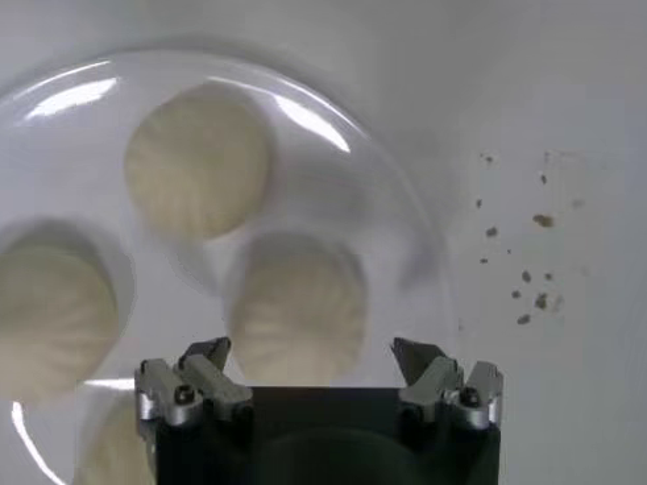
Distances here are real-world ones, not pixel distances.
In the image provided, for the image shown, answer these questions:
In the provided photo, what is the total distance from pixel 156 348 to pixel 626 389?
326 mm

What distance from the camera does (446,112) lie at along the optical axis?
29.9 cm

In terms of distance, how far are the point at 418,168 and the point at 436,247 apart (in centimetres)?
5.6

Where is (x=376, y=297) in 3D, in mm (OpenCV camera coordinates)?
(33, 35, 278)

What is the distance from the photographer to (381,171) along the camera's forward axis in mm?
266

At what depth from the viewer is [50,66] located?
244 mm

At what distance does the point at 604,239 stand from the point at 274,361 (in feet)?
0.82

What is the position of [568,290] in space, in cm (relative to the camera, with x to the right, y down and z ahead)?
(17.1, 3.4, 31.4)

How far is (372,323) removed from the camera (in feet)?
0.91

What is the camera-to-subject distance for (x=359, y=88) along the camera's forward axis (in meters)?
0.29

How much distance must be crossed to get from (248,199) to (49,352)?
0.12 meters

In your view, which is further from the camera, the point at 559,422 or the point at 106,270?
the point at 559,422

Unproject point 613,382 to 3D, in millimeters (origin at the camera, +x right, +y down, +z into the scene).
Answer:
(205, 100, 319)

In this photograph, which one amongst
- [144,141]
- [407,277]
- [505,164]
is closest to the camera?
[144,141]

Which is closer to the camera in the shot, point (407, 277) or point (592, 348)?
point (407, 277)

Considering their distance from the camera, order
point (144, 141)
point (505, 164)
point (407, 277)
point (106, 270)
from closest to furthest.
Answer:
1. point (144, 141)
2. point (106, 270)
3. point (407, 277)
4. point (505, 164)

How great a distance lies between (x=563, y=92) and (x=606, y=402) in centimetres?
22.2

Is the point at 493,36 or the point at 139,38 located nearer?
the point at 139,38

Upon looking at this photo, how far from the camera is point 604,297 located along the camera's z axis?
320mm

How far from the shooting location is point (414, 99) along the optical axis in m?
0.29

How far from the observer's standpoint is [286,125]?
25.6 cm

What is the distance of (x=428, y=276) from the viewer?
10.89 inches

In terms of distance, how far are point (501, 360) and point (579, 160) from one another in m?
0.15
